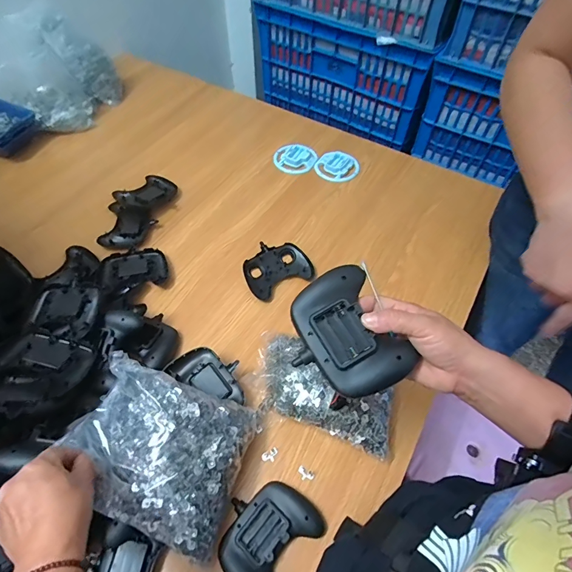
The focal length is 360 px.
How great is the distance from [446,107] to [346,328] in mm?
882

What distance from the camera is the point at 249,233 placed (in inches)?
28.03

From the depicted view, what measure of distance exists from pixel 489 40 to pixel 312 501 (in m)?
0.96

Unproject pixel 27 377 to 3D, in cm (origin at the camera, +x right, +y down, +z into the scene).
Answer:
(-34.8, 12.3, 49.0)

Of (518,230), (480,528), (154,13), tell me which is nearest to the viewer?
(480,528)

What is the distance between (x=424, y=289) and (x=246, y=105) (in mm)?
673

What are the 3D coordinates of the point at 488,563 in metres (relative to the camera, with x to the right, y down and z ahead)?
(0.091, 0.124, 0.163)

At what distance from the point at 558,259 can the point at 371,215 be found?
37.8 cm

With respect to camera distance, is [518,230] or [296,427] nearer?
[296,427]

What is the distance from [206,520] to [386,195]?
0.67m

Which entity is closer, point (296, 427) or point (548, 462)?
point (548, 462)

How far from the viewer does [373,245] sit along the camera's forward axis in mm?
710

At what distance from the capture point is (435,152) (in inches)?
42.73

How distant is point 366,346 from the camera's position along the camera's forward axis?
13.46 inches

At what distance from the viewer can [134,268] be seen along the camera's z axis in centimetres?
67.5

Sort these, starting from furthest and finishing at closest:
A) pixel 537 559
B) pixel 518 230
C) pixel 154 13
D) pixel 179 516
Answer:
pixel 154 13
pixel 518 230
pixel 179 516
pixel 537 559

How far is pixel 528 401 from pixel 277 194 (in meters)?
0.56

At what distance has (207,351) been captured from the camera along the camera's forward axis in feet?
1.82

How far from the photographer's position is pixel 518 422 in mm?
324

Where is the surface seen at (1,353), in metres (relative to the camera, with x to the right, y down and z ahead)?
(-0.392, 0.092, 0.501)

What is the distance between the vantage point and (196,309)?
652 mm

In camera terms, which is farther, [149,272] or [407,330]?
[149,272]

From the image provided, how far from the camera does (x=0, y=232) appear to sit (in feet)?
2.53
